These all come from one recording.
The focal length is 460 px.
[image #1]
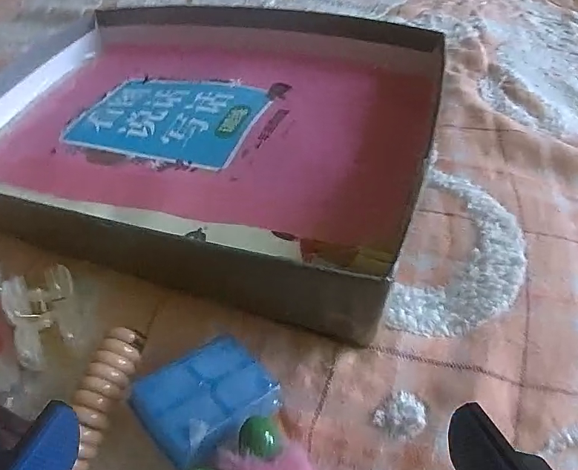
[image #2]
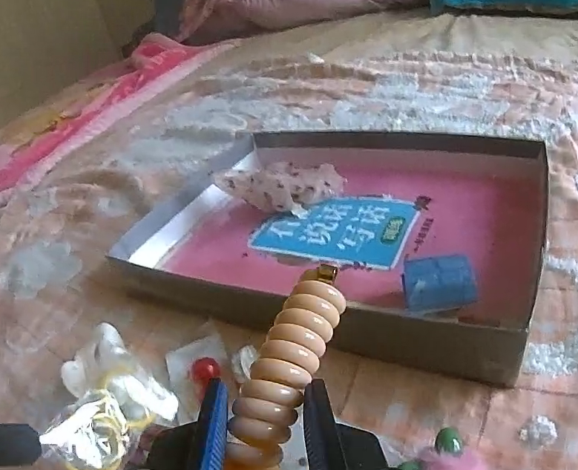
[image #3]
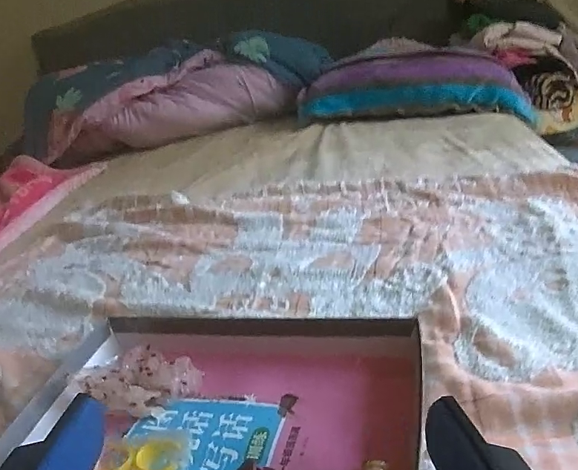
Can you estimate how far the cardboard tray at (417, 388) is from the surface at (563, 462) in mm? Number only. 118
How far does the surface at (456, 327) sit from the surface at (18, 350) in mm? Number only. 474
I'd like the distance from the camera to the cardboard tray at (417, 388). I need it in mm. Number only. 294
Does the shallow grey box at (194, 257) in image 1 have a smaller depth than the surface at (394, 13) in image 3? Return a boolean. true
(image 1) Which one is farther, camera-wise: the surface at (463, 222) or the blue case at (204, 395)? surface at (463, 222)
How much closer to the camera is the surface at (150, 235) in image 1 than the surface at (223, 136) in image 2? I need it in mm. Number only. 435
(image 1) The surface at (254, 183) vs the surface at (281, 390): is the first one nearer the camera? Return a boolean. false
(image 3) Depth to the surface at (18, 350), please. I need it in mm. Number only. 452
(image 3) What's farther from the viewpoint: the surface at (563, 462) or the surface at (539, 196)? surface at (539, 196)
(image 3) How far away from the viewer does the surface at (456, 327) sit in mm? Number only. 380
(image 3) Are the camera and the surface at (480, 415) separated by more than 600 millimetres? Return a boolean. false
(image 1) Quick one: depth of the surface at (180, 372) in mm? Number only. 139
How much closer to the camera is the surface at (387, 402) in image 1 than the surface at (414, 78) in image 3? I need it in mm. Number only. 952
